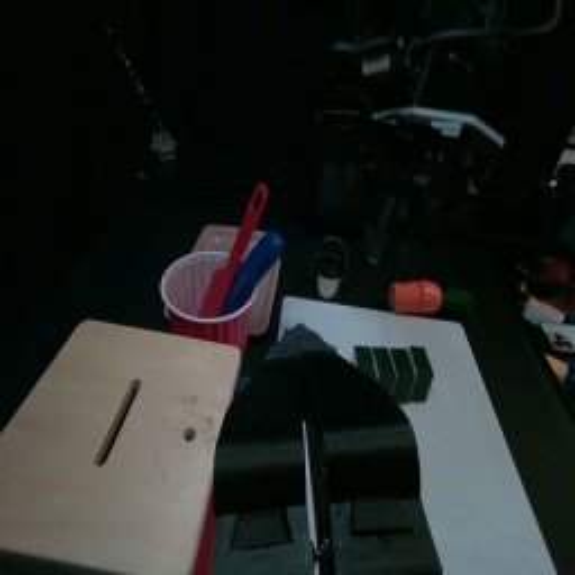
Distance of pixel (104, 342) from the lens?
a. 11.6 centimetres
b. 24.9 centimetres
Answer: b. 24.9 centimetres
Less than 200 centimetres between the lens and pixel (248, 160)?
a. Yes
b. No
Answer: a. Yes
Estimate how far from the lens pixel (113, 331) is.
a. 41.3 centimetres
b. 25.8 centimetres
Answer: b. 25.8 centimetres
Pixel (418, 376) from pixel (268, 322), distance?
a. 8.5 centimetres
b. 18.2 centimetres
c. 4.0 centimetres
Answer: b. 18.2 centimetres
